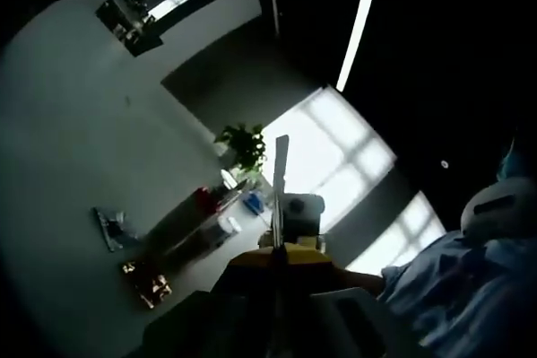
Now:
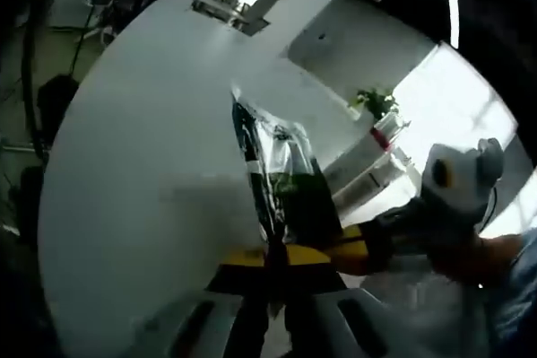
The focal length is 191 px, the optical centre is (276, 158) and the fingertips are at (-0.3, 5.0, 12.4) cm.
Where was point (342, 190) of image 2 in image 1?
[175, 247]
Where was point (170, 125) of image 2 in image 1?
out of view
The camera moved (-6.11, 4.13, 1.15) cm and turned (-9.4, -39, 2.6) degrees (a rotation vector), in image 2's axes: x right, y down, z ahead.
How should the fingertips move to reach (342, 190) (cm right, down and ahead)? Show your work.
Same point in image 1: (175, 247)
Lens distortion: too large to triangulate
Estimated depth: about 27.2 cm
Right of the camera: about 9.8 cm
Down from the camera: about 4.8 cm
From the fingertips = (right, down, depth) - fingertips = (9.8, 4.8, 27.2) - (-0.3, 5.0, 12.4) = (10.1, -0.2, 14.8) cm
Would closing now pinch that exact spot? no
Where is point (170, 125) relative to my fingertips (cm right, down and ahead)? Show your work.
Same point in image 1: out of view, so can't triangulate
Estimated depth: about 18.2 cm
Right of the camera: about -11.5 cm
Down from the camera: about -3.6 cm
From the fingertips = (right, down, depth) - fingertips = (-11.5, -3.6, 18.2) - (-0.3, 5.0, 12.4) = (-11.2, -8.6, 5.8) cm
Would closing now pinch that exact spot? no
